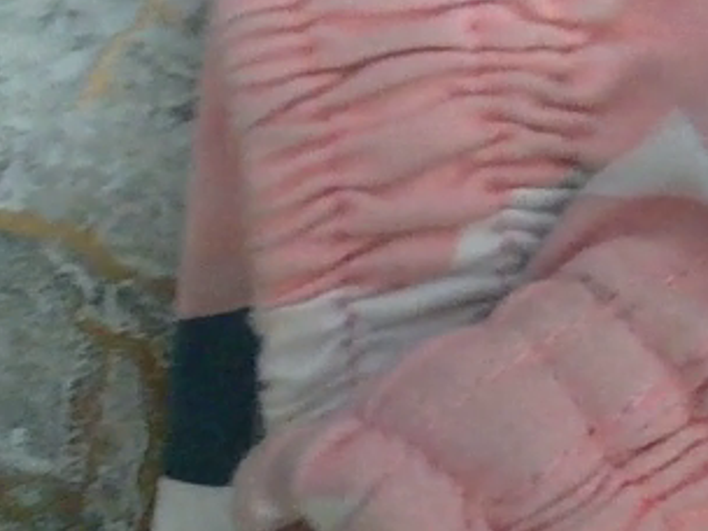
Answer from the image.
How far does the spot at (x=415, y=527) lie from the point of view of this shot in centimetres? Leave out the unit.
6.0

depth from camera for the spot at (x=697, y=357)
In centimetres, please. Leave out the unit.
6.6

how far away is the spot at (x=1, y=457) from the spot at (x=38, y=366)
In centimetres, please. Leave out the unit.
0.9

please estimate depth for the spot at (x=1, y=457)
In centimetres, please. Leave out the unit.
8.7

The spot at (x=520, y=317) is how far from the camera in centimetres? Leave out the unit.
6.8

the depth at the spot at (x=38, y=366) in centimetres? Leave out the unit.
8.8

